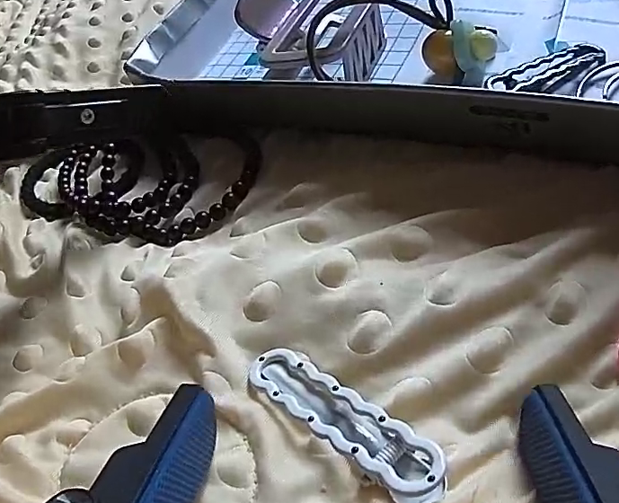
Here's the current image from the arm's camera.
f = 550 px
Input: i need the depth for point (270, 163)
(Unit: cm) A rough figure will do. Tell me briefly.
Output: 20 cm.
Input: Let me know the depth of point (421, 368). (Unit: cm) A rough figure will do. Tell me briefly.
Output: Somewhere near 13 cm.
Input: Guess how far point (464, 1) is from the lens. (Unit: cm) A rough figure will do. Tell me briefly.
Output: 23 cm or so.
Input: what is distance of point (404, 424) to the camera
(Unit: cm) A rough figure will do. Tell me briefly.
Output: That's 11 cm.
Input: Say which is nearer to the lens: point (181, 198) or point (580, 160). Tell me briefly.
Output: Point (580, 160) is closer.
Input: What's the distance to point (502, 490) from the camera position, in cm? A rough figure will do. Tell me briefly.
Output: Depth: 10 cm.
